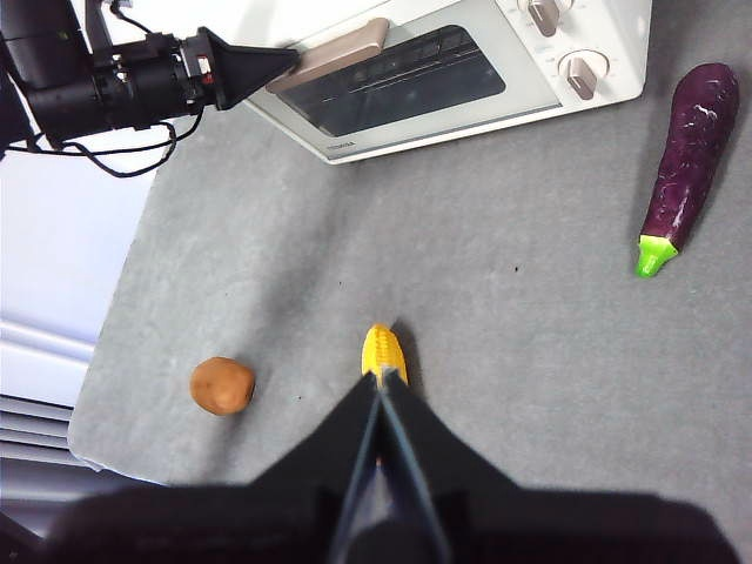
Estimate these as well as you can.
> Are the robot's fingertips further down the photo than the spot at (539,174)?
Yes.
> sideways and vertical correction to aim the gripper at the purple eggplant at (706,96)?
23 centimeters to the right / 6 centimeters up.
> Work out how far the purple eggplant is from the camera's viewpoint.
38 centimeters.
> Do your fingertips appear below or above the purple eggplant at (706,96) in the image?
Below.
